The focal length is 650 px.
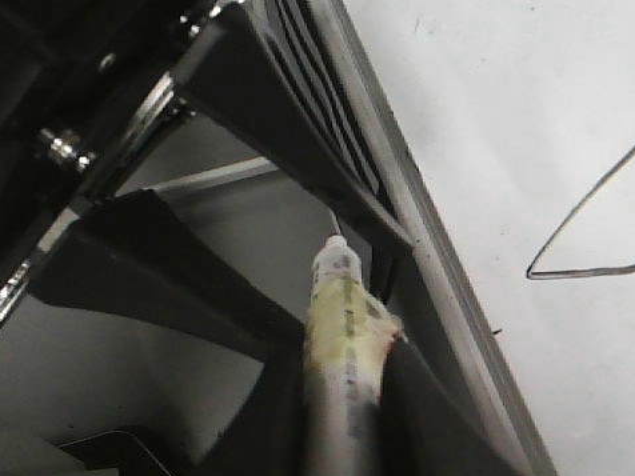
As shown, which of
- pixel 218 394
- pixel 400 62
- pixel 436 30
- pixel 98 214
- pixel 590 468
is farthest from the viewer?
pixel 218 394

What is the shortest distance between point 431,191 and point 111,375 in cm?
102.2

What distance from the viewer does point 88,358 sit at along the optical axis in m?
1.197

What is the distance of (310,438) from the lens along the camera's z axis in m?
0.096

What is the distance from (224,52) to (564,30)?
13.8cm

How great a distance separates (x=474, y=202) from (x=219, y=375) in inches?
38.46

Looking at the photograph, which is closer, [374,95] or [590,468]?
[590,468]

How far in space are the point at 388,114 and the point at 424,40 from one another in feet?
0.123

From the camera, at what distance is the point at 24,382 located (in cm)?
118.2

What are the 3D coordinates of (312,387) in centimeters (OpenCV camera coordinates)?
(-0.1, 2.5, 11.2)

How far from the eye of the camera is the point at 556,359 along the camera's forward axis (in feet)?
0.746

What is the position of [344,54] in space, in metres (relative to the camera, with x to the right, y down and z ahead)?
(0.014, -0.094, 0.330)

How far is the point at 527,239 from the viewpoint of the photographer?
0.237 m

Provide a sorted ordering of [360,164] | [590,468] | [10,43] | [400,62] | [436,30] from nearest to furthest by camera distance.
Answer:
1. [10,43]
2. [590,468]
3. [436,30]
4. [400,62]
5. [360,164]

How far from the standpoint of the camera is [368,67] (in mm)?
319

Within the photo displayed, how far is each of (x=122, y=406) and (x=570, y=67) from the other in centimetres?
107.7

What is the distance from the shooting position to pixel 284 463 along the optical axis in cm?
7.9

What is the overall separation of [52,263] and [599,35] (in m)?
0.181

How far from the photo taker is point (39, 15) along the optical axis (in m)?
0.138

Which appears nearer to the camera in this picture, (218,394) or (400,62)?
(400,62)

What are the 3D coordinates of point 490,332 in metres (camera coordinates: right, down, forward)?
(0.067, 0.037, 0.252)

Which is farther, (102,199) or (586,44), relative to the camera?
(586,44)

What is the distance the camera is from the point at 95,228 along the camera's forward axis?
15.5 centimetres
